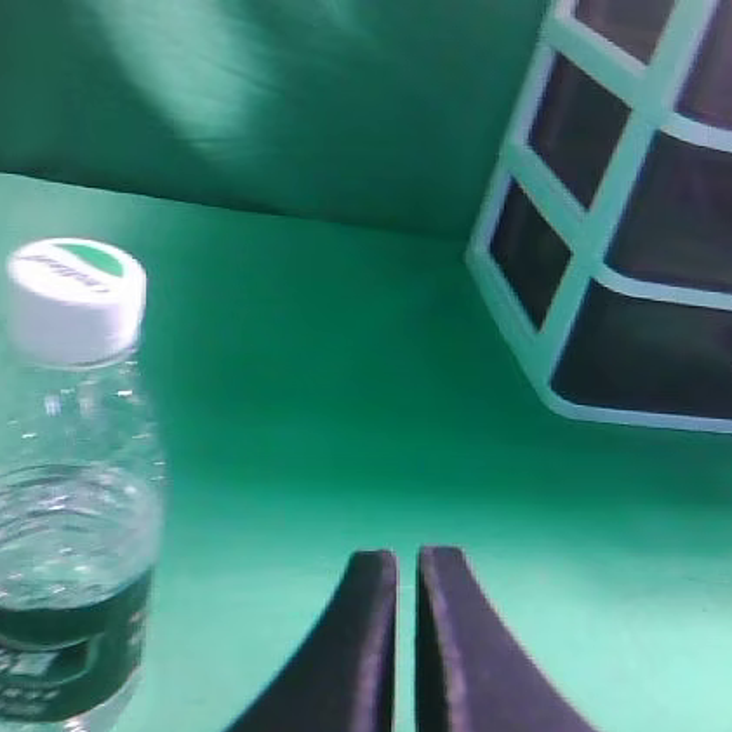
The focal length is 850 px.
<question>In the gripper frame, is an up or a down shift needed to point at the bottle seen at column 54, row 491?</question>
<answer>down</answer>
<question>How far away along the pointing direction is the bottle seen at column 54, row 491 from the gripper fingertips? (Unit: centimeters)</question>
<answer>10.1 cm</answer>
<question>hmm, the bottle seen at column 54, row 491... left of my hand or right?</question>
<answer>left</answer>
